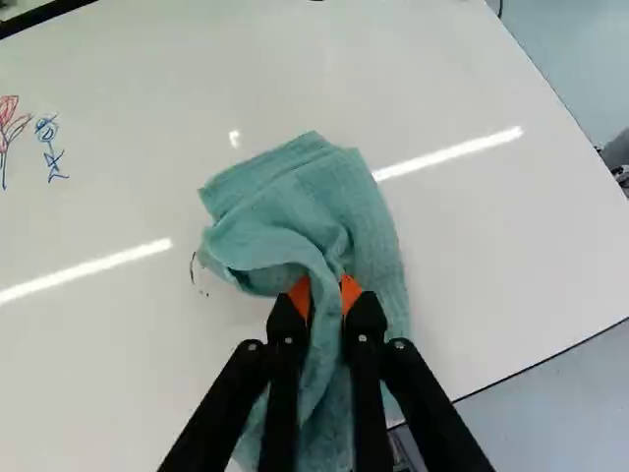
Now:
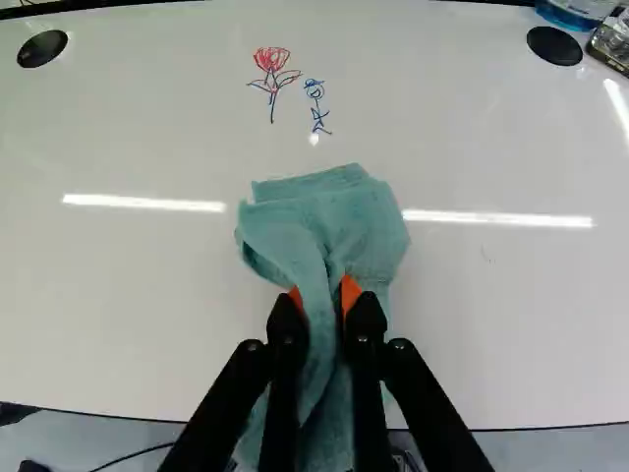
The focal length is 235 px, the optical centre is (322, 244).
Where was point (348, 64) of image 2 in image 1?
[81, 84]
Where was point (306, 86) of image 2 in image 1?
[37, 129]
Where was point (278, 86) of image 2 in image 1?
[8, 141]
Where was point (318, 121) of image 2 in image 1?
[53, 167]
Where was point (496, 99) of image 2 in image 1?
[255, 66]
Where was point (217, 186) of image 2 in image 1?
out of view
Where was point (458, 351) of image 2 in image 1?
hidden
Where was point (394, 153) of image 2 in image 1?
[144, 174]
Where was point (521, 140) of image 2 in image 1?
[288, 106]
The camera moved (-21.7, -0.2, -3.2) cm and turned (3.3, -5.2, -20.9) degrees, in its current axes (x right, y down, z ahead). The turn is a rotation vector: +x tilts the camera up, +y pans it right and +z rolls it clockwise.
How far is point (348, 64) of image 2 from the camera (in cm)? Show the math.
Same point in image 1: (81, 84)
Lens distortion: too large to triangulate
Estimated depth ≈ 33.8 cm
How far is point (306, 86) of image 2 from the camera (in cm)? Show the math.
Same point in image 1: (37, 129)
Lens distortion: too large to triangulate
Estimated depth ≈ 32.7 cm
